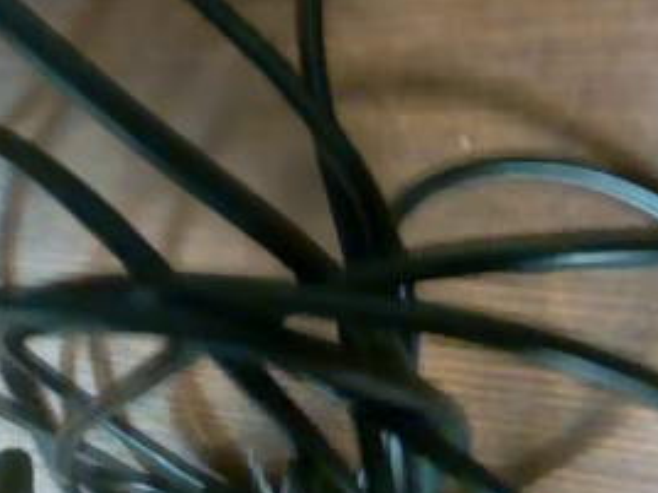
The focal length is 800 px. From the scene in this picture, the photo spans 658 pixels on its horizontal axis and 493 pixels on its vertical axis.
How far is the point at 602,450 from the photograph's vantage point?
14.0 cm

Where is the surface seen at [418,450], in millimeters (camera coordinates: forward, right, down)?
(137, 14, 33)

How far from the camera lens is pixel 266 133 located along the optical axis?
13.0 cm

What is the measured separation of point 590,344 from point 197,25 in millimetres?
78

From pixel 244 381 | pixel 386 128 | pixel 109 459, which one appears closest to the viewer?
pixel 386 128

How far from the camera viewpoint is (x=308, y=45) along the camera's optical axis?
121 mm

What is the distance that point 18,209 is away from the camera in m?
0.151

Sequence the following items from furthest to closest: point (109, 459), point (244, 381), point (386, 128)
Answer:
1. point (109, 459)
2. point (244, 381)
3. point (386, 128)

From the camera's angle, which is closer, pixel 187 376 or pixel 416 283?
pixel 416 283

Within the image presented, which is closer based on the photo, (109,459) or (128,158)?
(128,158)

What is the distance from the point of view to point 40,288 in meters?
0.156

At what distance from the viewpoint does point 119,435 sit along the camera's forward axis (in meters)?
0.169

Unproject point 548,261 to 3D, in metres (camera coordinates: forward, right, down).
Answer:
(0.127, 0.031, 0.002)

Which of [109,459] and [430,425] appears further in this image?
[109,459]

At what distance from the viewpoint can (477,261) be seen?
129mm

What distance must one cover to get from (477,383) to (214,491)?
62 mm

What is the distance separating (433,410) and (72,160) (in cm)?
7.6

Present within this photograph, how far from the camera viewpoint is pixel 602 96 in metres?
0.115

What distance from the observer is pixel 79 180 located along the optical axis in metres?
0.143

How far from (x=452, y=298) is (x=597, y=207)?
2.6 centimetres

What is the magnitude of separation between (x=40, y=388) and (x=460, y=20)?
0.117m

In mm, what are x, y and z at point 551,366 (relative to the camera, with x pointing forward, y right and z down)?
(135, 34, 19)
